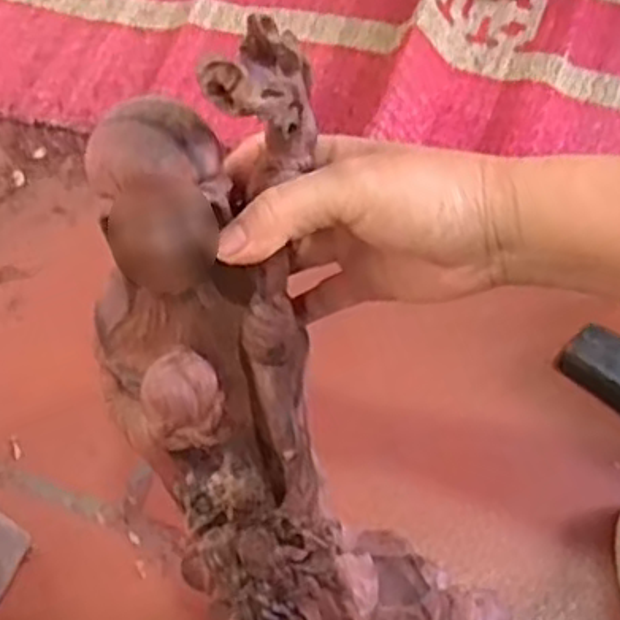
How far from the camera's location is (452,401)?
0.659 m

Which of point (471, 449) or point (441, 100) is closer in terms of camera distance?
point (471, 449)

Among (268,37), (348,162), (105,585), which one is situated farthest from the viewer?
(105,585)

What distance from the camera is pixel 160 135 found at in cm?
31.0

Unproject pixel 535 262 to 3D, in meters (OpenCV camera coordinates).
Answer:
(0.084, -0.017, 0.330)

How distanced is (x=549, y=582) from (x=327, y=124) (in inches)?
16.97

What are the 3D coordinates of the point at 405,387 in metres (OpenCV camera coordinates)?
(0.072, 0.059, 0.658)

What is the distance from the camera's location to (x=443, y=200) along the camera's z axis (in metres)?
0.322

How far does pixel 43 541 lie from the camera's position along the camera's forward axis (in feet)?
2.093

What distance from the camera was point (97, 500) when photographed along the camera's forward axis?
2.126ft

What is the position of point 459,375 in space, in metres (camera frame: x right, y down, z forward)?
(0.113, 0.050, 0.662)

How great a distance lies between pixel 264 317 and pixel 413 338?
0.324 m

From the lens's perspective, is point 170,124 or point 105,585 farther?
point 105,585

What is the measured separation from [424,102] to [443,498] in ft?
1.125

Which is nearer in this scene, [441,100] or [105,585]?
[105,585]

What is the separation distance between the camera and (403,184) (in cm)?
32.2

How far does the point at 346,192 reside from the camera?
321 mm

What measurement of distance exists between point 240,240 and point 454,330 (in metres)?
0.368

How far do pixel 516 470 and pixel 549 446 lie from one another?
0.104 feet

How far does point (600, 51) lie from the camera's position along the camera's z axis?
0.797 metres

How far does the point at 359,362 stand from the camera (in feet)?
2.163

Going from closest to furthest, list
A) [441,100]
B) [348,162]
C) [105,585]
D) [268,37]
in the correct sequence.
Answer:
[268,37] → [348,162] → [105,585] → [441,100]

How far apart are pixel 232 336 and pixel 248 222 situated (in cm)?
6.2
